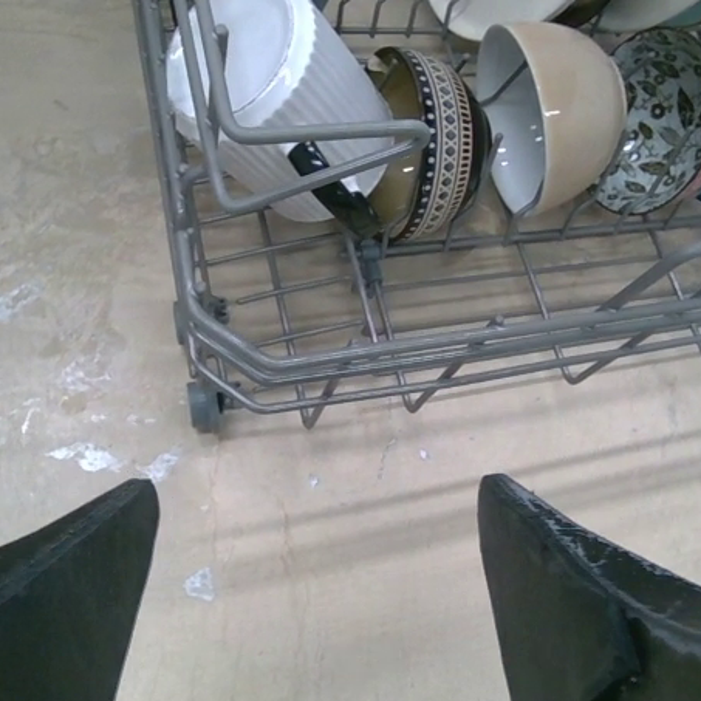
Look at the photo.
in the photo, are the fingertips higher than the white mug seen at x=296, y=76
no
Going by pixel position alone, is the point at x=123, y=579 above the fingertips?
no
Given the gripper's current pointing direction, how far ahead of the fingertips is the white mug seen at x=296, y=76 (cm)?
around 20.9 cm
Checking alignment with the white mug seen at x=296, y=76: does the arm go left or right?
left
